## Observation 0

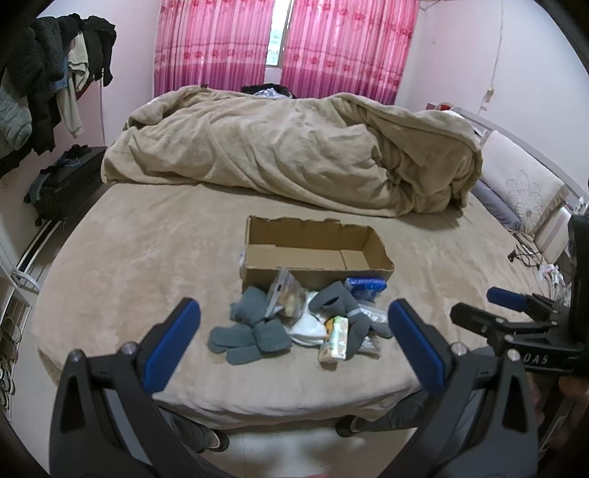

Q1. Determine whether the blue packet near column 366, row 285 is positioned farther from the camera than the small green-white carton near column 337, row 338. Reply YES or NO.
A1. YES

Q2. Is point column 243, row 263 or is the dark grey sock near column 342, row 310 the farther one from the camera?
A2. point column 243, row 263

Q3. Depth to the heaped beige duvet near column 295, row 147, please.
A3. about 544mm

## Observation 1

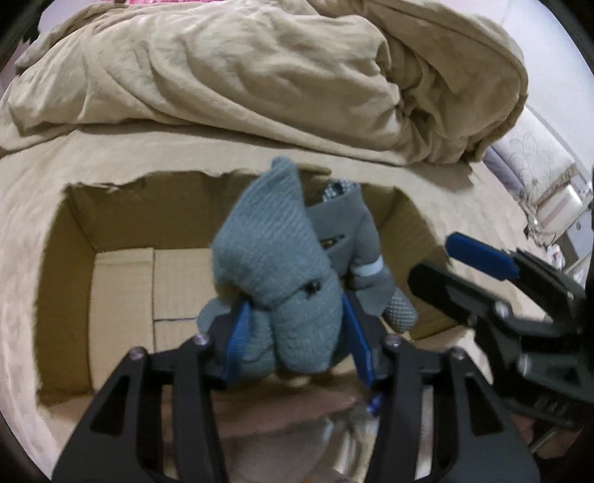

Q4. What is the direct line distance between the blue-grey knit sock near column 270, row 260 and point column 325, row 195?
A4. about 64mm

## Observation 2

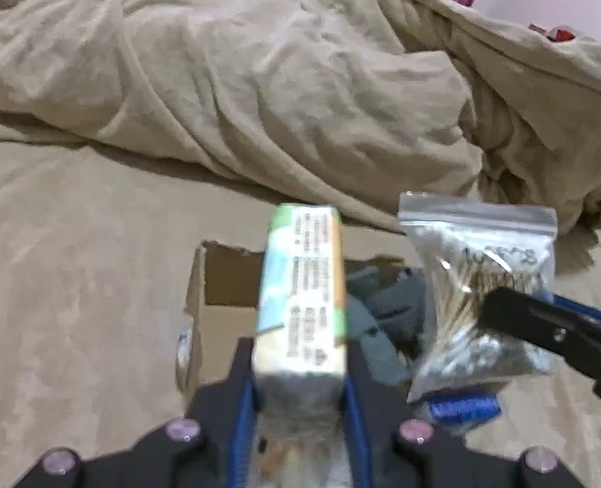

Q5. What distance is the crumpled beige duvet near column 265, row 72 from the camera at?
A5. about 450mm

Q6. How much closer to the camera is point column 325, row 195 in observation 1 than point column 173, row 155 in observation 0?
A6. 384mm

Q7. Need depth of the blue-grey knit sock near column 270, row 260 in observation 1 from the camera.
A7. about 97mm

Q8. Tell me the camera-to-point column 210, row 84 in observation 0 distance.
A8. about 2102mm

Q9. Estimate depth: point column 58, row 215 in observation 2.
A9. about 368mm

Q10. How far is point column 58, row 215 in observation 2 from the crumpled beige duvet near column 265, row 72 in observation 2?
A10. about 277mm

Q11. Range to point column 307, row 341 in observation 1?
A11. about 98mm

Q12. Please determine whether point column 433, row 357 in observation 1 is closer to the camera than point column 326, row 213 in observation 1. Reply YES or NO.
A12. YES

